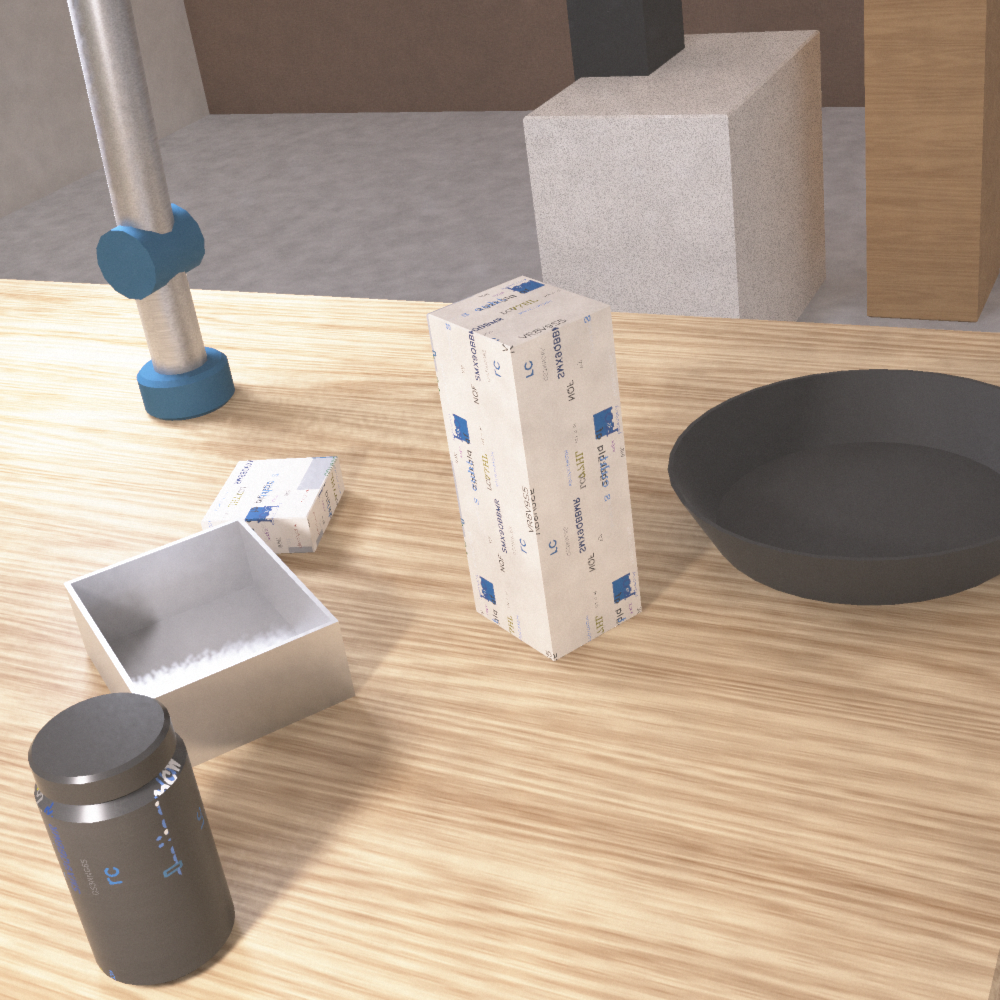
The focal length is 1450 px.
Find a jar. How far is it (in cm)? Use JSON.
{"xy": [132, 837], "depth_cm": 59.2}
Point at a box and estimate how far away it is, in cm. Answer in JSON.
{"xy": [538, 461], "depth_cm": 75.1}
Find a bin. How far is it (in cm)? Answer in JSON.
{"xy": [209, 627], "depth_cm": 88.1}
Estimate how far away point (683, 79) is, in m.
2.49
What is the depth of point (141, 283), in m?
1.10
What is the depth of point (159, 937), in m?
0.62
